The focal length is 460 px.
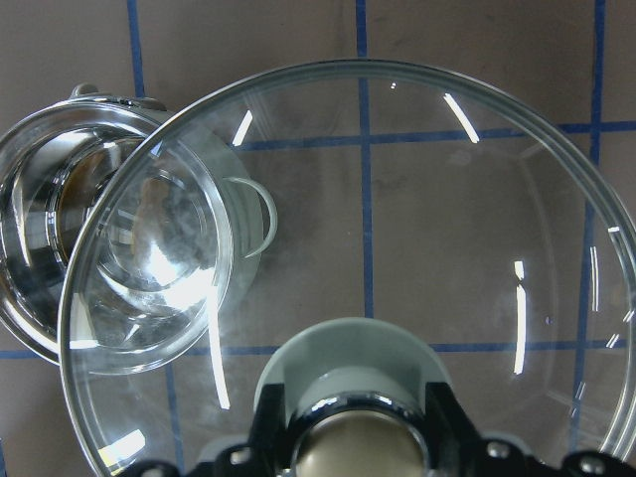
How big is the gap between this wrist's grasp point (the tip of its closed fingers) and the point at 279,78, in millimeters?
130

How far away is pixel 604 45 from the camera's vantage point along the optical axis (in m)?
0.45

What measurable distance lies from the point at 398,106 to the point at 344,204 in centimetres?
11.5

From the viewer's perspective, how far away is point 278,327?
49.4 cm

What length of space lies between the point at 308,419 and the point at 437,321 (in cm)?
39.7

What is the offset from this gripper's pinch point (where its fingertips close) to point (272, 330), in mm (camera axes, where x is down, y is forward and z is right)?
(41, 329, -65)

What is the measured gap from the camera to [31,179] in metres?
0.42

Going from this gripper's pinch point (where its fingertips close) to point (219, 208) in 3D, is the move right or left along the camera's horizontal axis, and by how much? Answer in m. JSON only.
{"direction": "left", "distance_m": 0.094}

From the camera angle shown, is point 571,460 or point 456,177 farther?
point 456,177

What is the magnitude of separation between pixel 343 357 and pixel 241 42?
41.3cm

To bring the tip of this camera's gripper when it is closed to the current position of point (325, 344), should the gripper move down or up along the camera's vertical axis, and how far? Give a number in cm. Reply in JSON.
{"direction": "up", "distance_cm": 2.2}

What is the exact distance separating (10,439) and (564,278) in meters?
0.70

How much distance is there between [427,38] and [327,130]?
0.14 meters

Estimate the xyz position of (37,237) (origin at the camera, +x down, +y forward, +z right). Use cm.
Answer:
(0.2, 43.7, -27.3)

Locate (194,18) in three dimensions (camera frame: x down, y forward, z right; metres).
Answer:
(-0.226, 0.477, -0.135)

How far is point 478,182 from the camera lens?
0.47m

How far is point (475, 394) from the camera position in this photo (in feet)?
1.67

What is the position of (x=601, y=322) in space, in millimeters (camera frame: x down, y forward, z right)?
(93, 488, 296)

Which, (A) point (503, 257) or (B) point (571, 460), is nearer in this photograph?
(B) point (571, 460)

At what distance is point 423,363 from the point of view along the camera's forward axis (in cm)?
15.8

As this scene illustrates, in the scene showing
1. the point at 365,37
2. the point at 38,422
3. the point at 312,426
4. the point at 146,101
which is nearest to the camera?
the point at 312,426

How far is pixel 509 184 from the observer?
18.37 inches

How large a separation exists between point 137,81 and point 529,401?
0.56 meters

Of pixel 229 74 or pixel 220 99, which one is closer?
pixel 220 99

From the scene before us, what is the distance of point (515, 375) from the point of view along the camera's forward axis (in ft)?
1.71

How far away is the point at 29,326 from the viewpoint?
1.363 feet

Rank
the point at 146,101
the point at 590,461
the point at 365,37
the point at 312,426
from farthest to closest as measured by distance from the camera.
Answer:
the point at 365,37 → the point at 146,101 → the point at 312,426 → the point at 590,461
